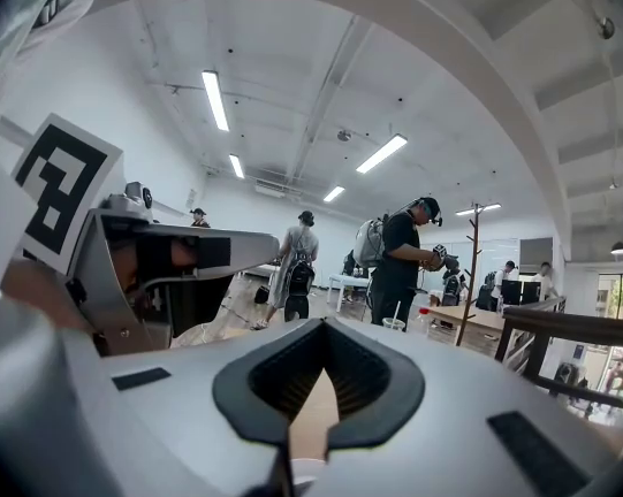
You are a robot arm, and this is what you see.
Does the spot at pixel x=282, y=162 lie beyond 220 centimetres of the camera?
yes
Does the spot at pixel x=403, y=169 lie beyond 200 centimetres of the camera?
yes
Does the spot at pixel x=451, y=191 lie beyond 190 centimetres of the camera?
yes
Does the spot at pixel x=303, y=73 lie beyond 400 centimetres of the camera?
no
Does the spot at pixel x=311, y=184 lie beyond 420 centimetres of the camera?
yes
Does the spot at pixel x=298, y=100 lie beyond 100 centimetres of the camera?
yes
